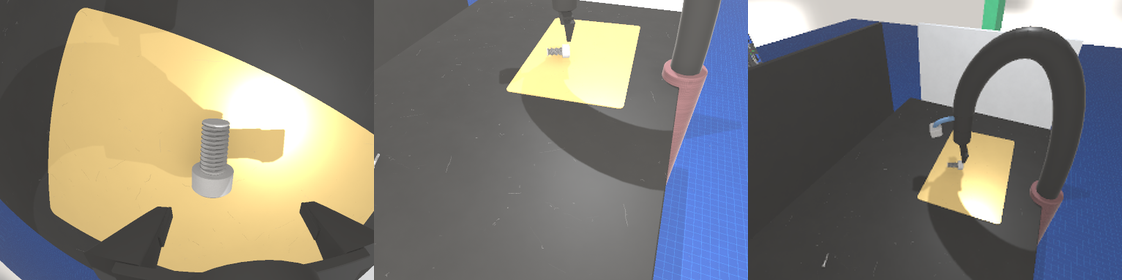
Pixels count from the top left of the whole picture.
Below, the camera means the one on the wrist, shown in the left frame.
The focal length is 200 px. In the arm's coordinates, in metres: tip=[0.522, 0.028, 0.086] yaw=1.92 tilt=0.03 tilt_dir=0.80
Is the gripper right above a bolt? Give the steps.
Bolt: pixel (213, 161)
Going straight down, the gripper lands at: (231, 170)
Error right in the image ≈ -0.014 m
Error up in the image ≈ 0.021 m
Image right, in the arm's axes = (cos(yaw), sin(yaw)) = (cos(1.92), sin(1.92)) = (-0.342, 0.940)
Image up, in the arm's axes = (-sin(yaw), cos(yaw)) = (-0.940, -0.342)
Move = error right × image right + error up × image up = -0.014 × (-0.342, 0.940) + 0.021 × (-0.940, -0.342) = (-0.015, -0.020) m
New position = tip + move = (0.522, 0.028) + (-0.015, -0.020) = (0.507, 0.008) m
Distance to move = √((-0.015)² + (-0.020)²) = 0.025 m
Lined up (within 0.02 m)? 0.025 ≥ 0.02, so no
